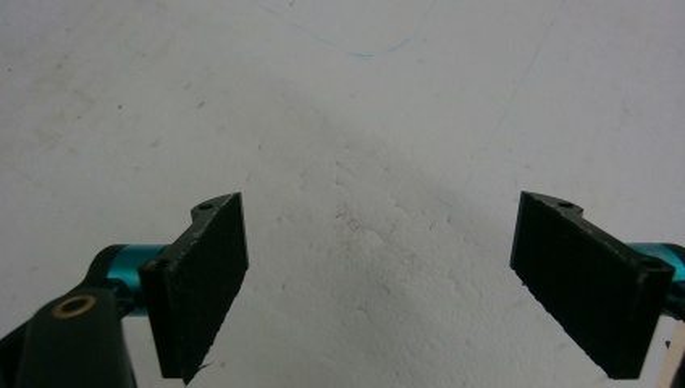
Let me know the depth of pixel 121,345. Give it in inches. Pixel 121,345 sits about 2.1 in away.
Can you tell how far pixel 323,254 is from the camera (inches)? That's 7.0 in.
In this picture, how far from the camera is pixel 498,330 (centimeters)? Its depth is about 17.1 cm.
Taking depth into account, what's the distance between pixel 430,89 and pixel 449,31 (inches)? It comes to 1.8 in.
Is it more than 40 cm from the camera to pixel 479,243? no
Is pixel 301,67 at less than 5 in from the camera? no
